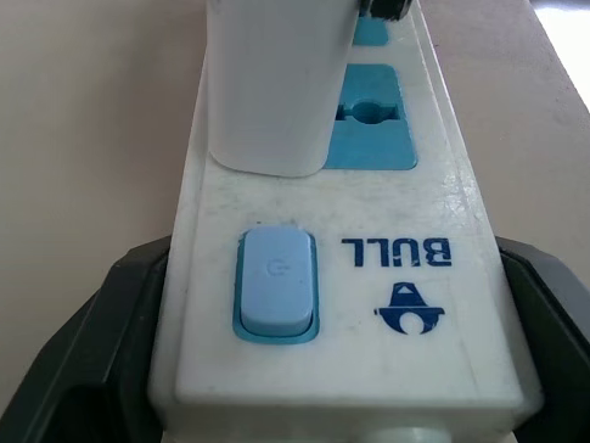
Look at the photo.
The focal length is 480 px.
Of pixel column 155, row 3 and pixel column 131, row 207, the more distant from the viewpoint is pixel column 155, row 3.
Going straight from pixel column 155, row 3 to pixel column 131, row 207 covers 10 cm.
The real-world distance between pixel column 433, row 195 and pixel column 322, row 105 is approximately 3 cm.
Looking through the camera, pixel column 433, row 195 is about 9 cm away.
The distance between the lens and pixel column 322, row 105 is 8 cm.
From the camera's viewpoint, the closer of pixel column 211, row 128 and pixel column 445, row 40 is pixel column 211, row 128.
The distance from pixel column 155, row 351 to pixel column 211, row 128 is 4 cm.
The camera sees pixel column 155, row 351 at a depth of 7 cm.
